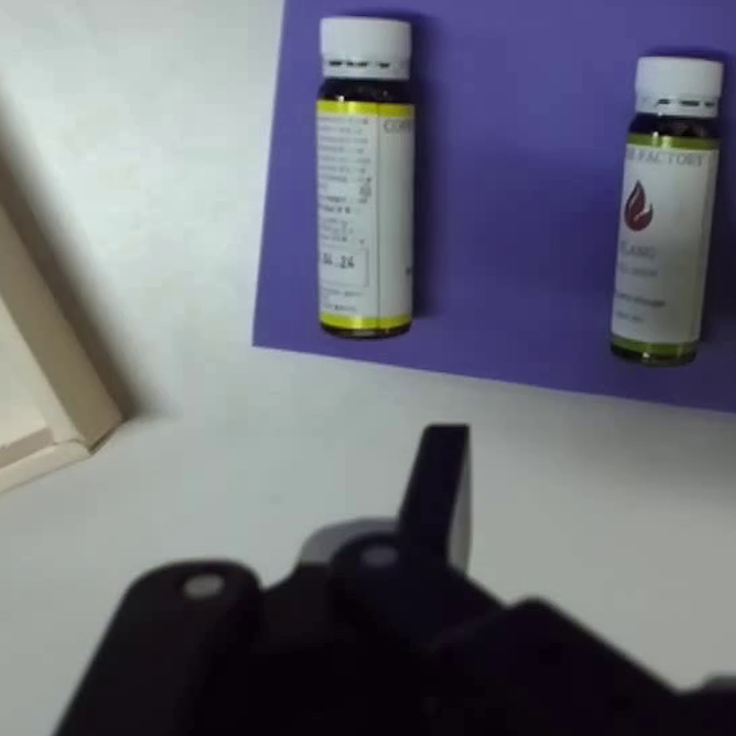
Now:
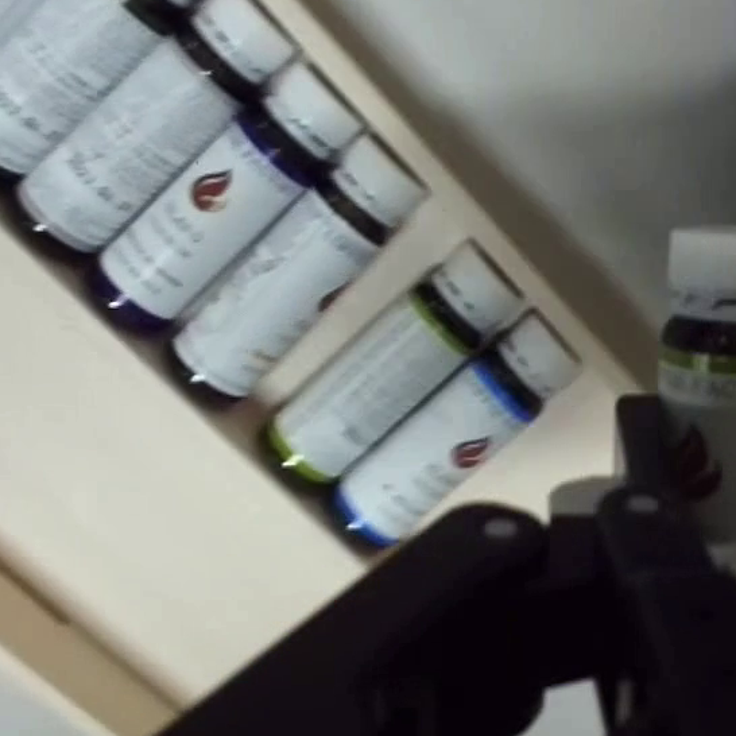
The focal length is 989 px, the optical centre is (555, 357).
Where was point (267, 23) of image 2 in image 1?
out of view
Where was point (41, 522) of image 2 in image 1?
out of view
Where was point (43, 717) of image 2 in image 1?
out of view
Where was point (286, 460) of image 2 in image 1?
out of view
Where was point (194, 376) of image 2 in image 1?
out of view
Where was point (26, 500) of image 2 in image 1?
out of view
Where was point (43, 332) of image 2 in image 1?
out of view
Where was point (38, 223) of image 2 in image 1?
out of view
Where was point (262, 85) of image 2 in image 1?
out of view
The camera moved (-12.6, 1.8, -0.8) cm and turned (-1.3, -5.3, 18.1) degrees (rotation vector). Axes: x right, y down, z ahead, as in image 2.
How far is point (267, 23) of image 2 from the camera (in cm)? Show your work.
Match in image 1: out of view, so can't triangulate
Depth by eye ≈ 23.6 cm
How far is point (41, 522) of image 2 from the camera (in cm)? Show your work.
Match in image 1: out of view, so can't triangulate
Depth by eye ≈ 28.3 cm
